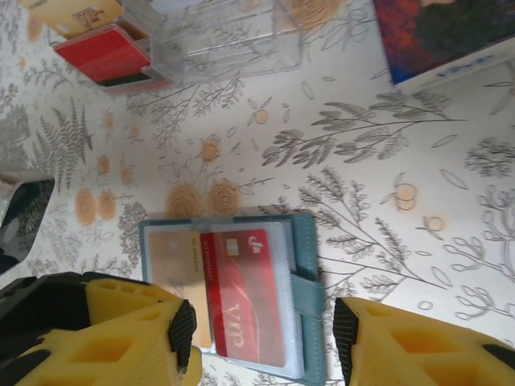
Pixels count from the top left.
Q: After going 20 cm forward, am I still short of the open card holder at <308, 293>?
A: Nope.
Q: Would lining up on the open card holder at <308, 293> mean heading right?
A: Yep.
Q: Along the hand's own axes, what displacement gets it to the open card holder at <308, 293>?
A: Move 2.7 cm to the right, 5.6 cm down and 6.8 cm forward.
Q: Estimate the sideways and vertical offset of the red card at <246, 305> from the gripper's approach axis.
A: The sideways and vertical offset from the gripper's axis to the red card at <246, 305> is 0.9 cm to the left and 7.8 cm down.
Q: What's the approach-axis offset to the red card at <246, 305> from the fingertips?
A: That'd be 8.2 cm.
